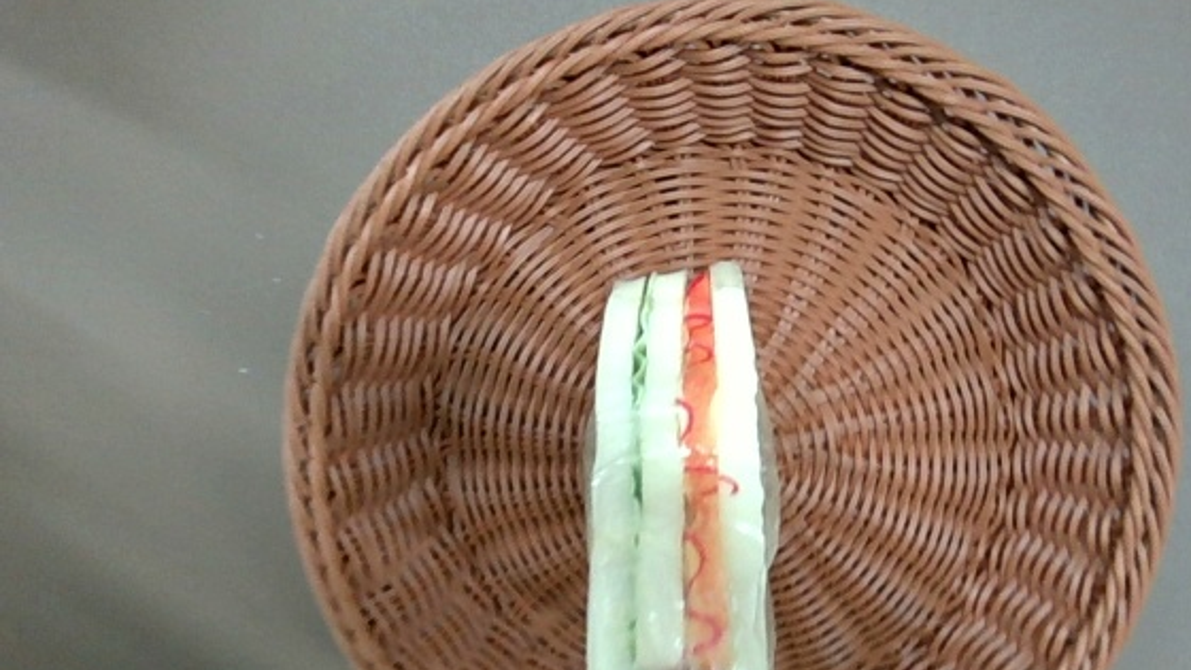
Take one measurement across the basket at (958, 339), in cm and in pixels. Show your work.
Actual span ≈ 29.1 cm
Edge pixels: (331, 622), (1129, 235)
Apparent span = √((1129 − 331)² + (622 − 235)²) = 887 px
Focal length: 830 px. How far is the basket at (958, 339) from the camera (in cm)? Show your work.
Depth = focal length × actual span / apparent span = 830 × 29.1 / 887 = 27.2 cm
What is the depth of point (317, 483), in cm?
27.6
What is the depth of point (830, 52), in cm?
24.9
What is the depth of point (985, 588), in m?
0.32
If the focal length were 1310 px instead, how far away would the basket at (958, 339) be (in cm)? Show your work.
Depth = focal length × actual span / apparent span = 1310 × 29.1 / 887 = 43.0 cm
